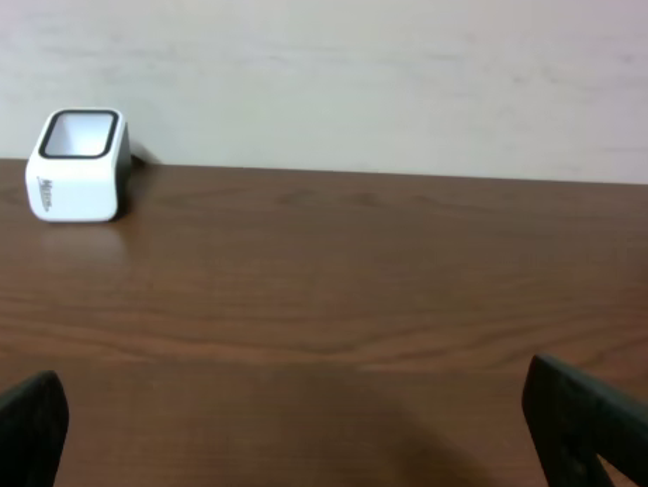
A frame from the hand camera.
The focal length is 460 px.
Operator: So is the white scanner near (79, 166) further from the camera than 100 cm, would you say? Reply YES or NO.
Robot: NO
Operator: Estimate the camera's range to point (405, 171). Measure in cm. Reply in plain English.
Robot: The camera sees point (405, 171) at a depth of 62.5 cm.
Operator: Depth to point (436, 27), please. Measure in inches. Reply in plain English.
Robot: From the viewpoint of this photo, point (436, 27) is 21.1 in away.
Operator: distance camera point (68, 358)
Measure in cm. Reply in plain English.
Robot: Seen from the camera, point (68, 358) lies at a depth of 30.3 cm.
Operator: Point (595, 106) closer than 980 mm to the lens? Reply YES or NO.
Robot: YES
